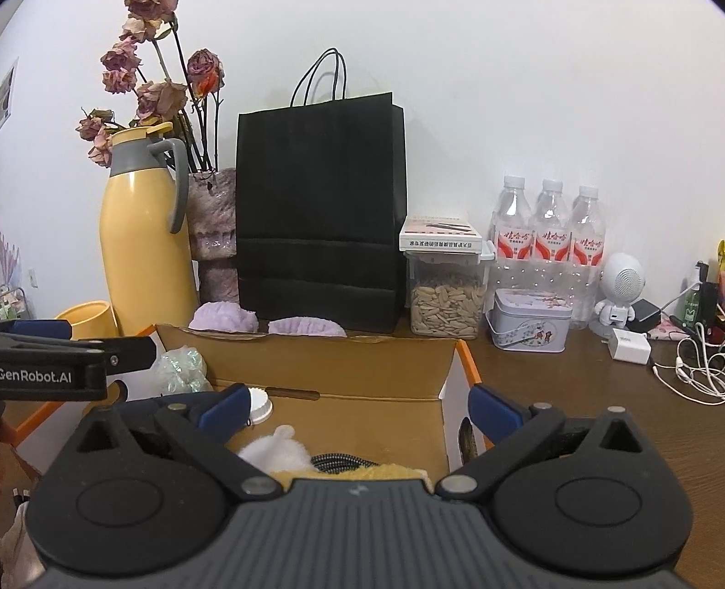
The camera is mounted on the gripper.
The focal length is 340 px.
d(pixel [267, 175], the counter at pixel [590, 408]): 50.6 cm
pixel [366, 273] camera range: 45.7 cm
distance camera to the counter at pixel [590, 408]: 28.4 cm
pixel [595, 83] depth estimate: 37.2 cm
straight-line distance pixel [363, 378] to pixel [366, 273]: 17.7 cm
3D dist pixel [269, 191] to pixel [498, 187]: 34.4 cm
